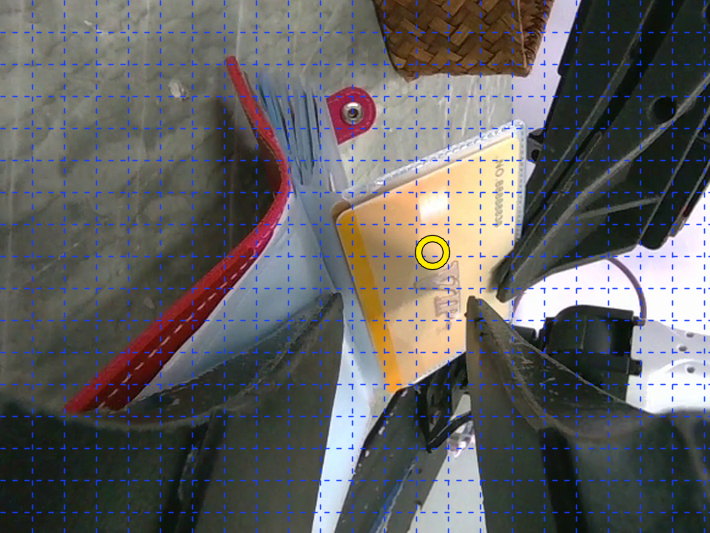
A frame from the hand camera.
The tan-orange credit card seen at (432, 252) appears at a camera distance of 149 millimeters.
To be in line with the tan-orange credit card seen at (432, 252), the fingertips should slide 9 millimeters to the right.
